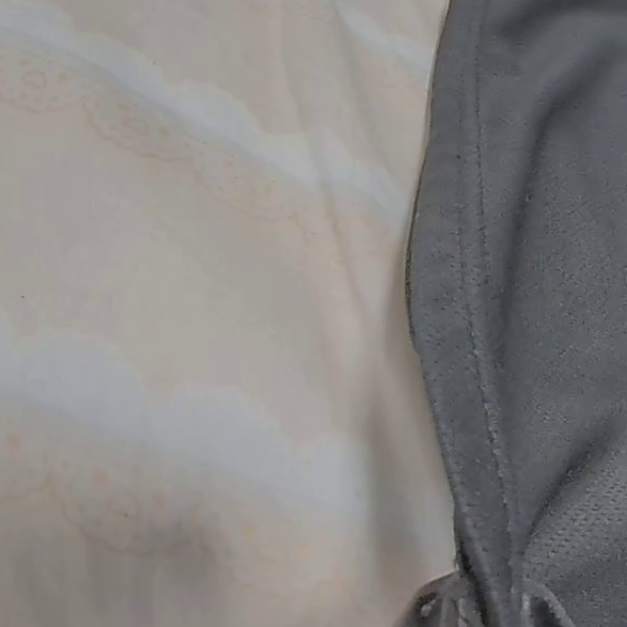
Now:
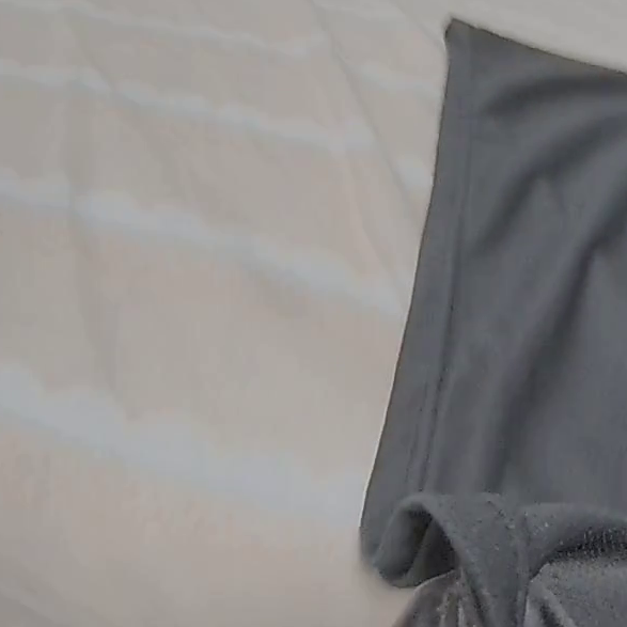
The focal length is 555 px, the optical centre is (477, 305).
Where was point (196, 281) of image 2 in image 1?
[36, 96]
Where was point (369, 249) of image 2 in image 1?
[285, 99]
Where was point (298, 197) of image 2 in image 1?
[206, 19]
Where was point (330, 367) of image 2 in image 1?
[198, 243]
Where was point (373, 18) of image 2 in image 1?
out of view
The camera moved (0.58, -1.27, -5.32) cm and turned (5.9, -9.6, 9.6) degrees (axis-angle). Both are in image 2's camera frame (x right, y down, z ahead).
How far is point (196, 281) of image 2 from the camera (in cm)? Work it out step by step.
Same point in image 1: (36, 96)
Lens distortion: too large to triangulate
Depth by eye ≈ 17.6 cm
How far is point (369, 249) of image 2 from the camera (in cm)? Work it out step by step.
Same point in image 1: (285, 99)
Lens distortion: too large to triangulate
Depth by eye ≈ 20.9 cm
